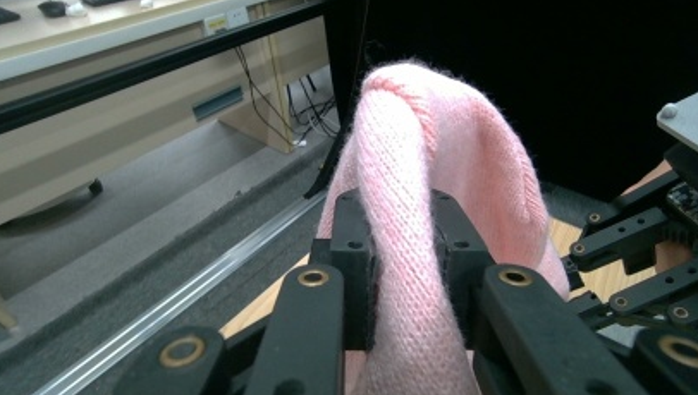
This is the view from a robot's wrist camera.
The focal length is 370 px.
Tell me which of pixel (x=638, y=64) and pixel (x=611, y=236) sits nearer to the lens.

pixel (x=611, y=236)

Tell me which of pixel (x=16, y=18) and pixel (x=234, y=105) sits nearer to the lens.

pixel (x=16, y=18)

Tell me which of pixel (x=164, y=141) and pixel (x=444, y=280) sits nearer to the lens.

pixel (x=444, y=280)

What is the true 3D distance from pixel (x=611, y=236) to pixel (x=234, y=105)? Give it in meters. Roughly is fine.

1.43

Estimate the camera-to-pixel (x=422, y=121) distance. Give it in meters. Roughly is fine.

0.10

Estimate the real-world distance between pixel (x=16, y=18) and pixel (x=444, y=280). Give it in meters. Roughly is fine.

1.40

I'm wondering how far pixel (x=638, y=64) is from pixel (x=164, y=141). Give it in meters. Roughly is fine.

1.48

